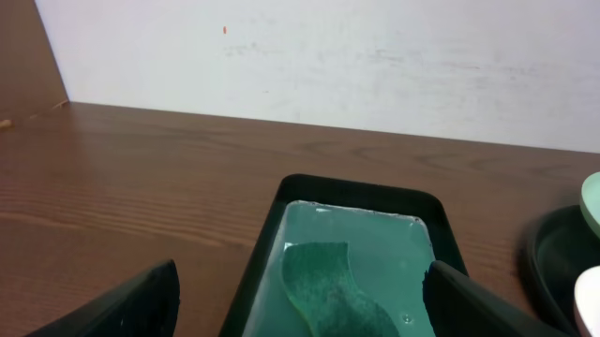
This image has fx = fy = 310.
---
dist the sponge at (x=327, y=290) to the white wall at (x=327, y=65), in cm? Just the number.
39.7

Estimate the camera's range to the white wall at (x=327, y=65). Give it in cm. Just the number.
54.2

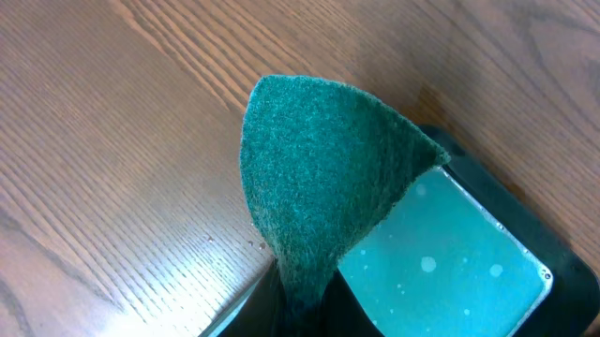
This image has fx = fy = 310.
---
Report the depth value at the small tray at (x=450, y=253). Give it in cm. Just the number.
25.1

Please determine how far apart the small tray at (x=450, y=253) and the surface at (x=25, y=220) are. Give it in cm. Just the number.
35.7

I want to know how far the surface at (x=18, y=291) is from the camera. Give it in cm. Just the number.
24.5

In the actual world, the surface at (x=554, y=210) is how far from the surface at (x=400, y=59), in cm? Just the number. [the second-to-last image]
32.2

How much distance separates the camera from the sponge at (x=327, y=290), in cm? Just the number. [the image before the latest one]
28.0

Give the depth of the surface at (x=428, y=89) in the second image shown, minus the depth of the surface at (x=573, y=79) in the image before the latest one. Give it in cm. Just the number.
-25.2

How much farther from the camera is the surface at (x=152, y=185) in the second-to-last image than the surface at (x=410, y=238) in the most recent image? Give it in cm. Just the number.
15.8

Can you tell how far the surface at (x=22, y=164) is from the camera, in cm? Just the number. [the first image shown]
43.6

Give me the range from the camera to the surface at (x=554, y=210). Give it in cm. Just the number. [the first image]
39.4

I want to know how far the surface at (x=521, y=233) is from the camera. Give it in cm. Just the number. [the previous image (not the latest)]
37.2

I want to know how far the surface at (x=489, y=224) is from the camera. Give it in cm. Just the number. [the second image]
25.3

